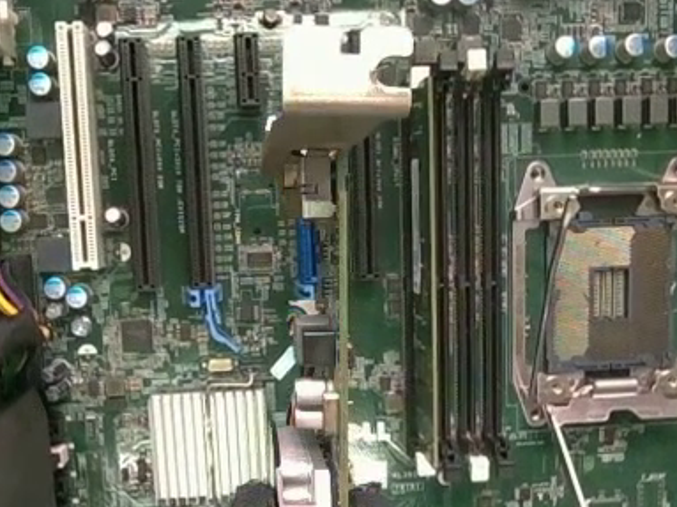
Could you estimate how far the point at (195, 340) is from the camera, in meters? That's 0.259 meters.
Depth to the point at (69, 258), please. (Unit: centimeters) Its depth is about 24.6 centimeters.
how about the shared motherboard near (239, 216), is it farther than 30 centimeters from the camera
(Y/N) N
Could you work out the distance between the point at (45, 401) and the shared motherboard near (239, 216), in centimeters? I'd say 10.2 centimeters.
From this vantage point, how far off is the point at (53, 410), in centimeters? Approximately 25.3 centimeters.
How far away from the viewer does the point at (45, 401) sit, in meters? The depth is 0.251 meters.
